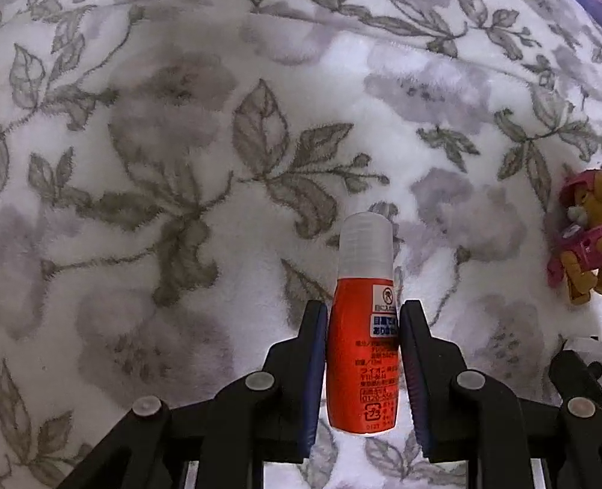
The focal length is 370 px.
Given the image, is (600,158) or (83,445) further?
(600,158)

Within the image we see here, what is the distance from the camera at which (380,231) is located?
127 mm

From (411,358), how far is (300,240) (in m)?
0.082

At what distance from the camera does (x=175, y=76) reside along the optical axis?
165 mm

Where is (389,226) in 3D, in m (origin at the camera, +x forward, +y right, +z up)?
(0.132, 0.032, 0.006)

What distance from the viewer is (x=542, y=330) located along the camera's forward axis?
0.563ft

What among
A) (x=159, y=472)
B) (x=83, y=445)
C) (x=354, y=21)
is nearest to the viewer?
(x=159, y=472)

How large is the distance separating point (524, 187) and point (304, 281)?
0.137 meters

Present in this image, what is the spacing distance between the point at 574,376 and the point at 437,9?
23.5 centimetres

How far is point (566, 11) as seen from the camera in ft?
0.722

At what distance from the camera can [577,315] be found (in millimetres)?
176

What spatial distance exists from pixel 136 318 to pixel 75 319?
3.2 cm

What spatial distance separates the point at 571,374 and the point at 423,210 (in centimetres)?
11.3

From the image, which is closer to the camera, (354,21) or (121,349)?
(121,349)

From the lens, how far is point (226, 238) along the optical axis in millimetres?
159

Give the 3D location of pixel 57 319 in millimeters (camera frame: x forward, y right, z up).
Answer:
(143, -115, -36)

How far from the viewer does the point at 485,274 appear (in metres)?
0.172

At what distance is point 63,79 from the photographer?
0.515 feet

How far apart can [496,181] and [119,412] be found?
22.3 cm

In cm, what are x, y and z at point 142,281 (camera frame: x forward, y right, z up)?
(15.1, -7.0, -1.7)

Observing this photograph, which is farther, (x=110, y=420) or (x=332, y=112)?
(x=332, y=112)

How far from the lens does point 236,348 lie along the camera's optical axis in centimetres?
15.3

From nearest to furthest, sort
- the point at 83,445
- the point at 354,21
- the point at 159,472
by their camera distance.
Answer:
the point at 159,472 < the point at 83,445 < the point at 354,21
